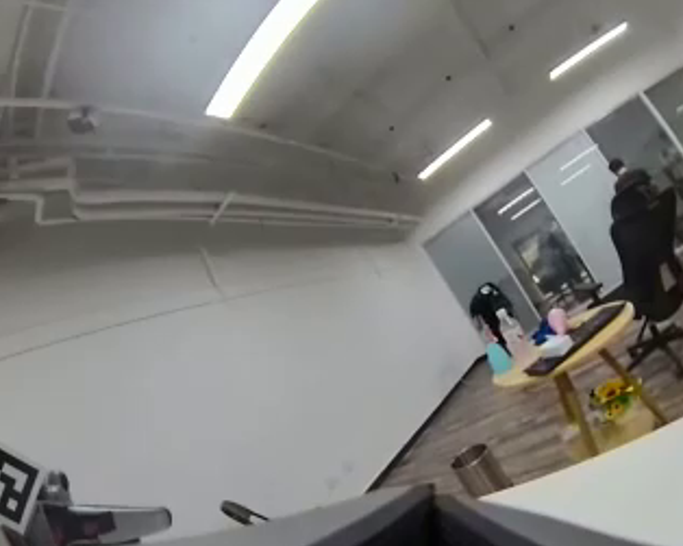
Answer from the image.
> depth from camera for the point at x=636, y=431
Use feet. Leave out the unit.
2.5
> What distance separates the point at x=236, y=168 from the point at x=455, y=481? Use feet. Leave out the unit.
12.1
> Pick the nearer of the point at x=666, y=344 and the point at x=301, y=120.
point at x=666, y=344
> How much farther than the point at x=455, y=481 is the point at x=236, y=168 from the camera? Use feet. Leave out the unit.
6.0
> Report the point-to-point distance between the point at x=666, y=344 and the point at x=651, y=233. Use feet. Leave out the unit.
2.5
> For this image, determine the depth of the point at x=259, y=81. Use feet. Leave out the unit.
10.1
> Depth estimate for the point at x=651, y=233, please. Use feet. Leave out the unit.
3.8
> Determine the distance from the point at x=301, y=120 to the point at x=636, y=431. Use feet. Leave out the unit.
13.5
